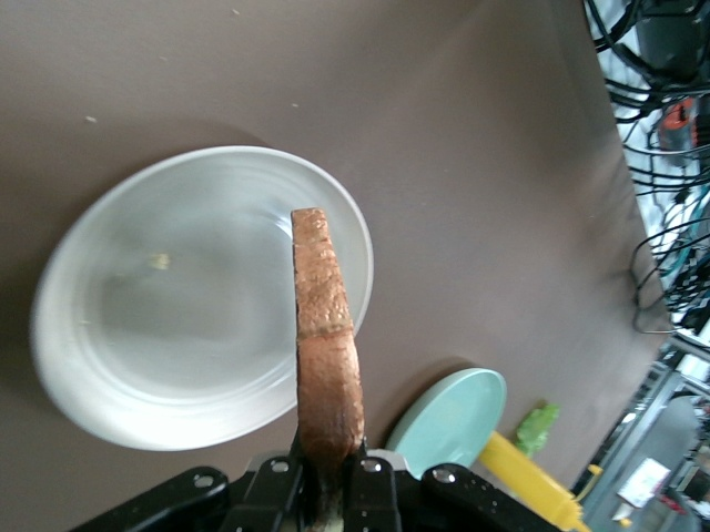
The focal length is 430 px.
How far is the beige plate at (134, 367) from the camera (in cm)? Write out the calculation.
Real span ~ 19.4 cm
Edge pixels: (85, 430), (313, 164)
Apparent span = sqrt((313 - 85)**2 + (430 - 164)**2) = 350 px
Depth = focal length * real span / apparent span = 430 * 19.4 / 350 = 23.8 cm
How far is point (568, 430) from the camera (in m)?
0.92
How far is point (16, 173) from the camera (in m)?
0.19
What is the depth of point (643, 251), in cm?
72.6
